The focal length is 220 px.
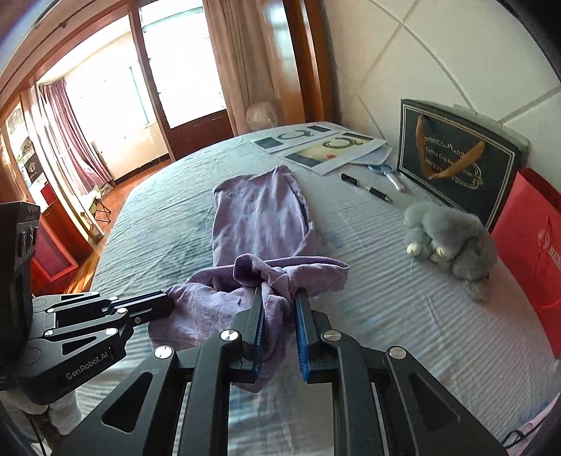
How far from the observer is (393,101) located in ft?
1.954

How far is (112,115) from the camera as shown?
2.745m

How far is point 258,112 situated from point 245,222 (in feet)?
4.819

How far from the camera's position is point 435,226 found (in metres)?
0.234

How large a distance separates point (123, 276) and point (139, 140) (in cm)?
432.3

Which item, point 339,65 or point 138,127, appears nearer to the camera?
point 339,65

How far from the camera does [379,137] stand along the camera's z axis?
766 mm

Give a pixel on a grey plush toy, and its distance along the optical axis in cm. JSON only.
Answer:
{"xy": [452, 239], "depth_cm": 21.3}

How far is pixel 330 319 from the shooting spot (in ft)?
0.786

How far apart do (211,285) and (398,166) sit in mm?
489

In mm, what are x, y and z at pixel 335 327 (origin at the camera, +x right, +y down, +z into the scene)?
(66, 103, 231)

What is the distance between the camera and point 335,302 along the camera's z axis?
0.836 feet

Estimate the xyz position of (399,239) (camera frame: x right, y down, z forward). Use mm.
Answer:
(193, 2, 305)

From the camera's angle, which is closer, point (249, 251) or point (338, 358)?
point (338, 358)

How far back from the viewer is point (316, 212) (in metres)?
0.390

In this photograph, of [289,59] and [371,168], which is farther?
[289,59]

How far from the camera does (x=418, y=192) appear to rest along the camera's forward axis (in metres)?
0.382

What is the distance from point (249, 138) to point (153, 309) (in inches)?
32.87
